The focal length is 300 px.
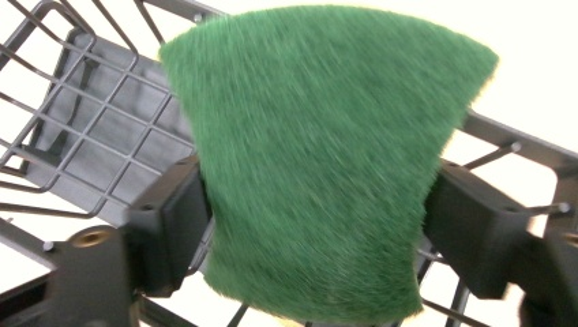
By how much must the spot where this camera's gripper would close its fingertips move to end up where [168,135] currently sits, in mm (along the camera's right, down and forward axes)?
(-72, -21, 42)

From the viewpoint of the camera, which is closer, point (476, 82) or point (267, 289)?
point (476, 82)

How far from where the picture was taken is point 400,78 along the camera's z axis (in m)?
0.064

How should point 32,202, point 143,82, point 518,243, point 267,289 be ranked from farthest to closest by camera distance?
point 32,202, point 143,82, point 267,289, point 518,243

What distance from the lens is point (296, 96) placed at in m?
0.068

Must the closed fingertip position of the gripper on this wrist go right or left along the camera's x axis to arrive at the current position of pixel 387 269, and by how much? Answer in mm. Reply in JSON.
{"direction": "right", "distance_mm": 17}

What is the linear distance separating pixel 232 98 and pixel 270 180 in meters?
0.022

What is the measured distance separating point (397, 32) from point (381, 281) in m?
0.062

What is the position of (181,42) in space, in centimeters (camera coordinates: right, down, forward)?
(-2.6, -2.9, 7.1)

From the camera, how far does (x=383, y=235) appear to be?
74 mm

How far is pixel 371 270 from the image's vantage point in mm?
78

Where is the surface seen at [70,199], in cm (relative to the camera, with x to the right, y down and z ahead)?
(-13.3, 2.2, 18.0)

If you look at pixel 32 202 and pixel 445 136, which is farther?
pixel 32 202

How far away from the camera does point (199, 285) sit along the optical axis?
17.0 centimetres

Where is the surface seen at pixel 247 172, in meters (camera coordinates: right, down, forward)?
(-0.010, 0.002, 0.076)

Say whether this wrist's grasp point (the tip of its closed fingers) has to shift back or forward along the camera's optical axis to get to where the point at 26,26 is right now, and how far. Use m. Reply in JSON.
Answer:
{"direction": "forward", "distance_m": 0.033}

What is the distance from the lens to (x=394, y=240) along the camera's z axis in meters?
0.075

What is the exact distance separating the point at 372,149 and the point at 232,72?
3.7 cm

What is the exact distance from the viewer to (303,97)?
0.221 ft

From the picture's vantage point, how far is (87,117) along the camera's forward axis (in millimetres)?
167

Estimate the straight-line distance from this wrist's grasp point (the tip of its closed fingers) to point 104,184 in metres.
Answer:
0.125

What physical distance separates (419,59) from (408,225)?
0.040 meters

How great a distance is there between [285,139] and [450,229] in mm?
45

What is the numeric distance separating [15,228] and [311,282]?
0.273 ft

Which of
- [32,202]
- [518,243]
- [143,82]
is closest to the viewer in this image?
[518,243]

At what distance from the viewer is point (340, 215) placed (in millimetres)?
74
